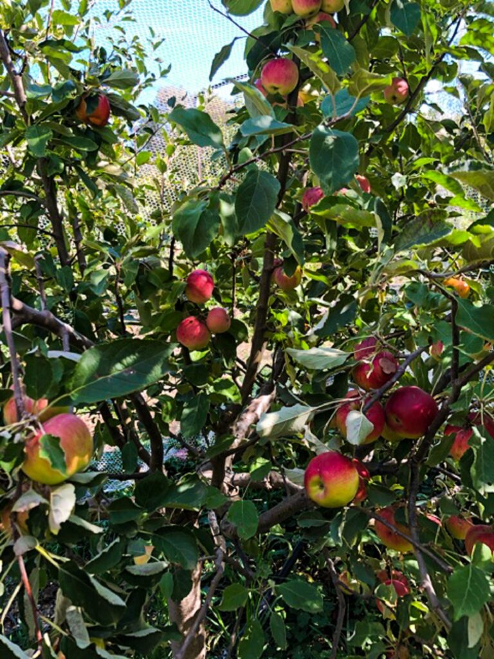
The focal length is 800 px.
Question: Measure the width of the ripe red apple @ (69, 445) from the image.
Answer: I'd put it at 6.9 centimetres.

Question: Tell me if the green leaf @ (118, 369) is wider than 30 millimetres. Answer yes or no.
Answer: Yes.

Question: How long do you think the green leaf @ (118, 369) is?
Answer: About 9.9 centimetres.

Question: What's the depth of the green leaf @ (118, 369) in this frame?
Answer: About 74.7 centimetres.

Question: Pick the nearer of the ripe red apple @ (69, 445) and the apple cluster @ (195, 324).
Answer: That's the ripe red apple.

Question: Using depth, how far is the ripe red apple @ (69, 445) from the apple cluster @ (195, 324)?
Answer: It's about 55.2 centimetres.

